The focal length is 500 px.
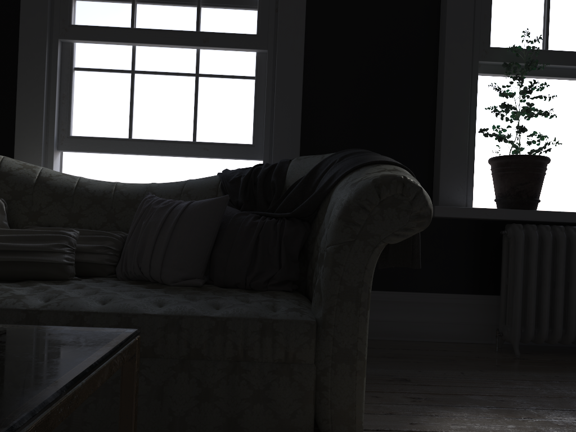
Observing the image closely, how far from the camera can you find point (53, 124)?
325 centimetres

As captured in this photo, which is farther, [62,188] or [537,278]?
[537,278]

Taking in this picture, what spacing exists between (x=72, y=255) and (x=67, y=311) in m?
0.66

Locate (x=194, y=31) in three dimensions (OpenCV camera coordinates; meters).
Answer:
(-0.62, -1.28, 3.28)

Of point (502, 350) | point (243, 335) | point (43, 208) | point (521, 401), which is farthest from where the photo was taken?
point (502, 350)

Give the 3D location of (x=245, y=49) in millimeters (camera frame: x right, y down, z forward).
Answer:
(-281, -1165, 3299)

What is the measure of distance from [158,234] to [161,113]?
131 cm

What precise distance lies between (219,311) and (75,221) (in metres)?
1.27

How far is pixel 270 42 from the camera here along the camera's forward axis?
3.29m

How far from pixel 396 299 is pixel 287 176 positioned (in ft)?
4.40

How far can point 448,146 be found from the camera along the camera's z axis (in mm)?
3296

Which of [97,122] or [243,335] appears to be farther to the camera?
[97,122]

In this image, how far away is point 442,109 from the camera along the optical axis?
10.8 ft

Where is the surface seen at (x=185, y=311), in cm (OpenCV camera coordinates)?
(-36, 30, 176)

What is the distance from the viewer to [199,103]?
3.36 metres

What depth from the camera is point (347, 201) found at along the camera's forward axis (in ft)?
5.82

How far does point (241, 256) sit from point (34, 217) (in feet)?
3.92

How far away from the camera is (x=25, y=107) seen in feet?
10.6

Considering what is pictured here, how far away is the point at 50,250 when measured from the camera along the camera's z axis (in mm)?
2254

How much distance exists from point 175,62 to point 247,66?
0.48 metres

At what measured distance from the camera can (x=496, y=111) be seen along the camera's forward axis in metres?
3.17

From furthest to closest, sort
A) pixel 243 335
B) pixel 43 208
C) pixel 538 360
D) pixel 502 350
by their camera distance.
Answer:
pixel 502 350 > pixel 538 360 > pixel 43 208 > pixel 243 335
